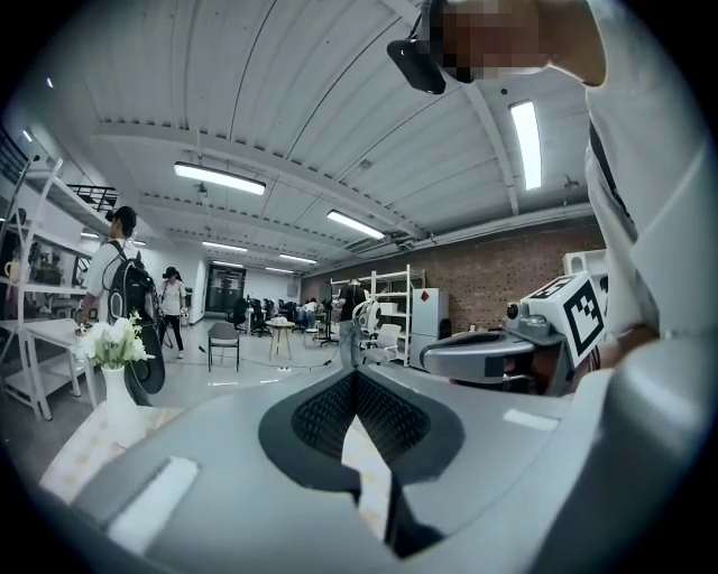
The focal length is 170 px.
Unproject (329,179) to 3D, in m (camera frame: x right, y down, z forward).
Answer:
(-0.335, -1.468, 2.175)

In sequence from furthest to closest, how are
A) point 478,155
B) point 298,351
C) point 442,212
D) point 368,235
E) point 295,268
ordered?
point 295,268
point 368,235
point 298,351
point 442,212
point 478,155

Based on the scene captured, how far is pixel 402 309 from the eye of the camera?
3.63 meters

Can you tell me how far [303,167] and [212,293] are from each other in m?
5.11

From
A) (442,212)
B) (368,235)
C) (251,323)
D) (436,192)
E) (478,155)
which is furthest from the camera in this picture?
(251,323)

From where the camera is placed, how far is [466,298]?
2884mm

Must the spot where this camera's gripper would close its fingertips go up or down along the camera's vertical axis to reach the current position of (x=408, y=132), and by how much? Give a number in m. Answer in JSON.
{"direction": "up", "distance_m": 1.640}

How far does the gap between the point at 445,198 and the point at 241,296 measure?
19.906ft

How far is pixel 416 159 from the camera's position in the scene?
174.2cm

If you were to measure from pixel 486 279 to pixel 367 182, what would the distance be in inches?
105.44

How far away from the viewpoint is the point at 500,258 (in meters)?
2.44

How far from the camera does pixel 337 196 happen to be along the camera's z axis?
2335 millimetres

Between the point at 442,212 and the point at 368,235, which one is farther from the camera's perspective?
the point at 368,235

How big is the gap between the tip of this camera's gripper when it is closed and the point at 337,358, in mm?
3685

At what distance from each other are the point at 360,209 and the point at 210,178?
7.181ft

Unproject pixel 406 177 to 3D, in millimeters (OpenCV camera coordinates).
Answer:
(756, -1477, 2083)

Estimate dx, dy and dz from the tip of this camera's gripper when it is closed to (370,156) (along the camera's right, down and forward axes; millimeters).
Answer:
(212, -1600, 1662)

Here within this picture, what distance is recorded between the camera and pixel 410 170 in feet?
6.39

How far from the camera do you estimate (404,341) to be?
3298 mm

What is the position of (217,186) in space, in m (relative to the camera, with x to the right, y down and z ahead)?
(-2.219, -1.575, 2.088)

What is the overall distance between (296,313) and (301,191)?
3.77m

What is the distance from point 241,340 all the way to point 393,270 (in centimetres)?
440.0

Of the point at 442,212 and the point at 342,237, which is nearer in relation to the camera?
the point at 442,212

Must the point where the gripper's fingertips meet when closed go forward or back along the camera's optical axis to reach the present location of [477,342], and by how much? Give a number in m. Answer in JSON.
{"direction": "forward", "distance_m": 0.051}

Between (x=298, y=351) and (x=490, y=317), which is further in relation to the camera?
(x=298, y=351)

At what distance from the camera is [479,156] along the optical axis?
1449mm

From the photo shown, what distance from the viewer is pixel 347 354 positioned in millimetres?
2585
